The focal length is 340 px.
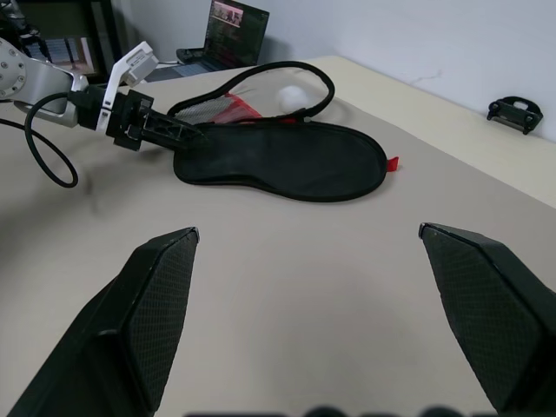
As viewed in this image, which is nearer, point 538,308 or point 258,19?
point 538,308

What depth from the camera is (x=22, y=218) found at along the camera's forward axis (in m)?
0.340

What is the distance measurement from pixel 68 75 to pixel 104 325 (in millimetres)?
397

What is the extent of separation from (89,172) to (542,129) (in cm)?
72.4

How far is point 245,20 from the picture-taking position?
3.379ft

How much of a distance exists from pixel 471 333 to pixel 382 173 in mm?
366

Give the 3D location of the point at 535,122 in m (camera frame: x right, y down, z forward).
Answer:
(0.445, -0.146, 0.569)

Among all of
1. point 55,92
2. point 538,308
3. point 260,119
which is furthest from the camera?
point 260,119

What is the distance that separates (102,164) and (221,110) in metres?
0.202

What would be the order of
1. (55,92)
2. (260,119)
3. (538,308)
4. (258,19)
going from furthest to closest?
(258,19)
(260,119)
(55,92)
(538,308)

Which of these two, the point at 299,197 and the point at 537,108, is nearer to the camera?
the point at 299,197

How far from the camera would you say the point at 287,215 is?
37.1cm

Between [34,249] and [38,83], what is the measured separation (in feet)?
0.560

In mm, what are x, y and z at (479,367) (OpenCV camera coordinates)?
(46, 35, 75)

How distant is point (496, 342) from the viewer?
0.226 feet

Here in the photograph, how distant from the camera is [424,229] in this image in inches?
4.15

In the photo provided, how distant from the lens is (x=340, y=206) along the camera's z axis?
392 mm

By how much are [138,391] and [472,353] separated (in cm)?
7.3

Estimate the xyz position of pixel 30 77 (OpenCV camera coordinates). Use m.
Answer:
(-0.244, -0.132, 0.340)

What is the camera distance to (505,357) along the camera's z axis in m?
0.066

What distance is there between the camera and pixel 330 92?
0.553 m

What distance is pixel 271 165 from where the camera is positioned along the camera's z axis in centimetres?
41.8
